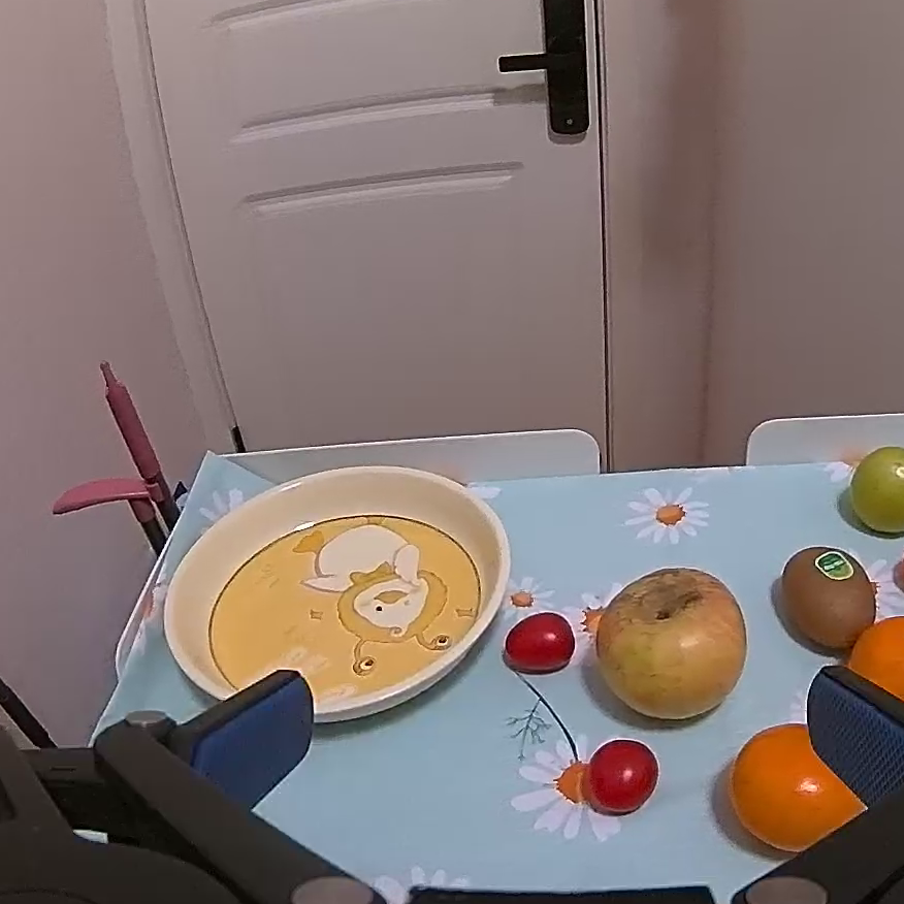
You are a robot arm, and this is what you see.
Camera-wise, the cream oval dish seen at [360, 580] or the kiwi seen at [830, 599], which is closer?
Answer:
the kiwi
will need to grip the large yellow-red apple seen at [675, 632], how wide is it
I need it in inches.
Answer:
2.7 in
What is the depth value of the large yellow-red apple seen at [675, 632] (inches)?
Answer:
13.3 in
